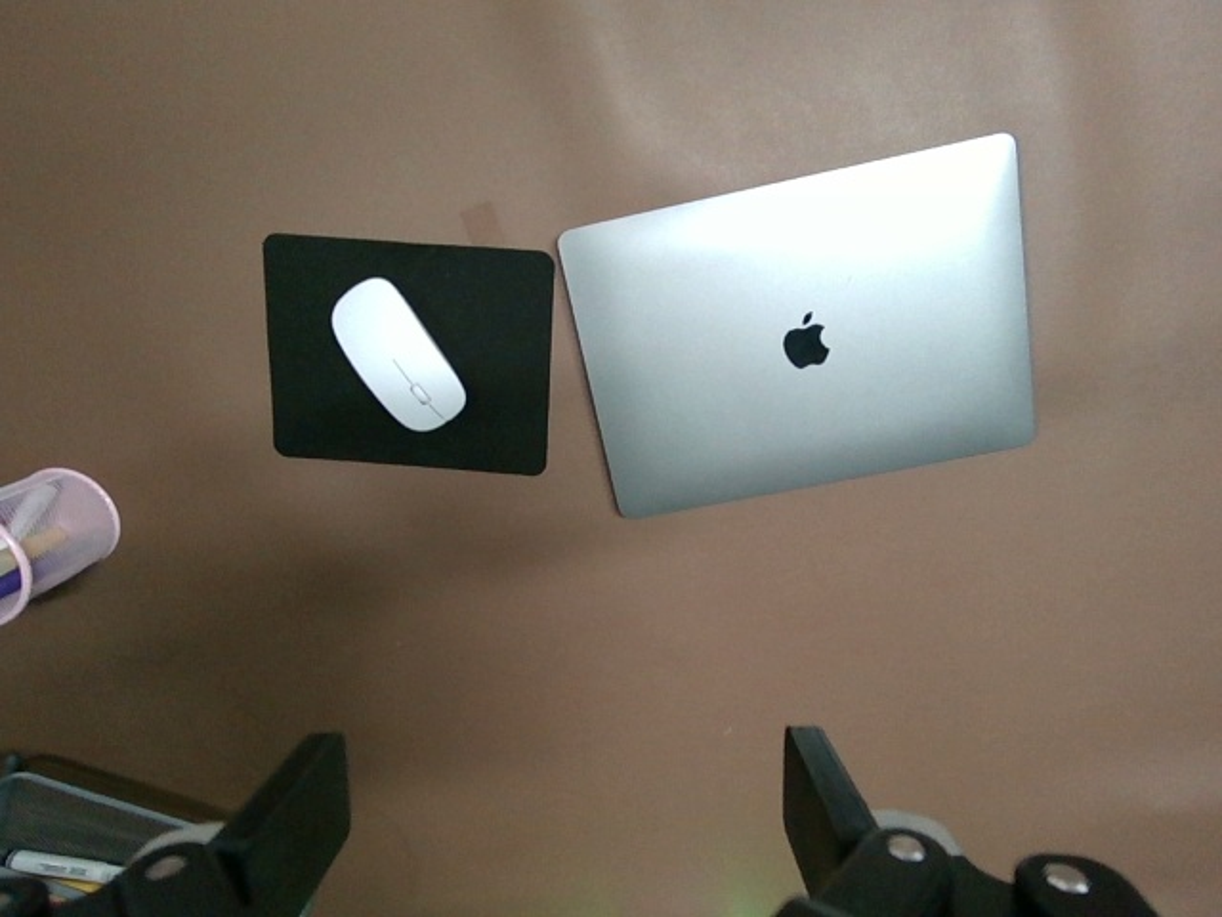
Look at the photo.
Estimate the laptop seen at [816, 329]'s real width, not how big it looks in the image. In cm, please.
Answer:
approximately 20.7 cm
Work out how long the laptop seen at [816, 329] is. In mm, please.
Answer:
approximately 301 mm
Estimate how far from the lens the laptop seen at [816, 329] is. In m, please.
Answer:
approximately 0.506 m
